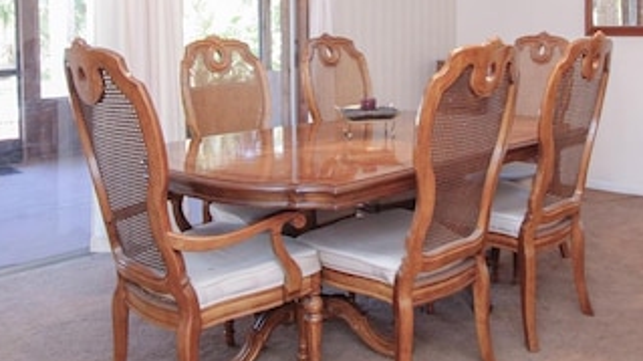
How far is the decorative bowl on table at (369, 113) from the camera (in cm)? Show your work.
Edge pixels: (339, 111), (399, 111)
Physical size ~ 23.6 cm
Size in the image = 399 - 339 = 60 px
Focal length ~ 720 px
Distance from the camera = focal length * physical size / size in the image = 720 * 23.6 / 60 = 283.2 cm
